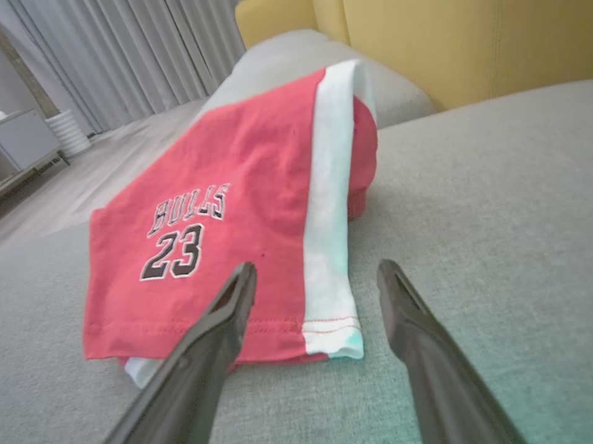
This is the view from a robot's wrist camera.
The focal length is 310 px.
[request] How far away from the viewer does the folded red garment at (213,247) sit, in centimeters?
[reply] About 15.9 cm.
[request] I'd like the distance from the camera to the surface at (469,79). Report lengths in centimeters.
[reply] About 48.8 cm.
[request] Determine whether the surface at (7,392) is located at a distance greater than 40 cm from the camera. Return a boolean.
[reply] False
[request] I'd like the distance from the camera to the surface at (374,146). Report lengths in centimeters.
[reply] About 18.0 cm.
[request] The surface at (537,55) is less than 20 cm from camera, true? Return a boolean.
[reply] False
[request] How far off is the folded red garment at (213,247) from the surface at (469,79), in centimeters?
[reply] About 51.8 cm.
